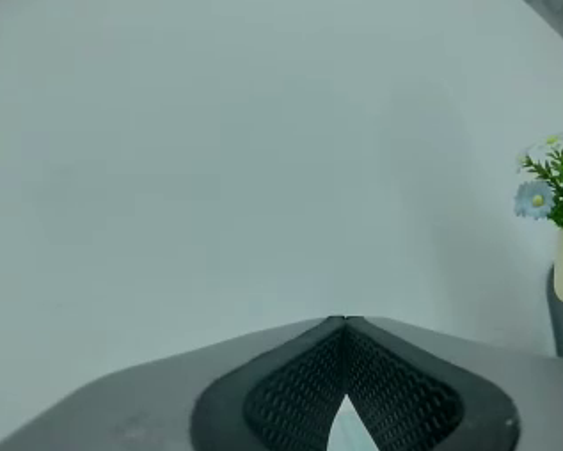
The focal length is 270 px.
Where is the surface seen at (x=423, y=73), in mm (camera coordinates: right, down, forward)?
(348, -381, 541)

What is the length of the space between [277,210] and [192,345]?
12.70 inches

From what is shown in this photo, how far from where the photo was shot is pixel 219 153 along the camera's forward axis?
0.541 meters

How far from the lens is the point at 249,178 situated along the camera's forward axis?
0.541 m

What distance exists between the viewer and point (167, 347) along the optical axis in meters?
0.528

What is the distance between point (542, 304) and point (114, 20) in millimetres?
1384

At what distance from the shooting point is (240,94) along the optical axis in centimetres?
54.3

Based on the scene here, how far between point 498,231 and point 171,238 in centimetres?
74.6

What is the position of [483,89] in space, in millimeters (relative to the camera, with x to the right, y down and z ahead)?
(543, -364, 536)

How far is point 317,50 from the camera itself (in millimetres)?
545

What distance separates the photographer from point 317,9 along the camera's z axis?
21.51 inches

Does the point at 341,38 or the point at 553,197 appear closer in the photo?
the point at 553,197

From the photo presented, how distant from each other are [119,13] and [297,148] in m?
0.613

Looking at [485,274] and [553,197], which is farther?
[485,274]

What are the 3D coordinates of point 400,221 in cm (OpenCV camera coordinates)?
(25.3, -0.5, 53.7)

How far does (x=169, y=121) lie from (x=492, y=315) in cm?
87.4

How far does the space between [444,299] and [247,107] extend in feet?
2.005

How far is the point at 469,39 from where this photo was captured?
53.8 centimetres

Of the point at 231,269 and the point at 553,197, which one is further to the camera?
the point at 231,269

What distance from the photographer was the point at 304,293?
0.535 metres

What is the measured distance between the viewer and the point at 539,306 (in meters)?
0.520
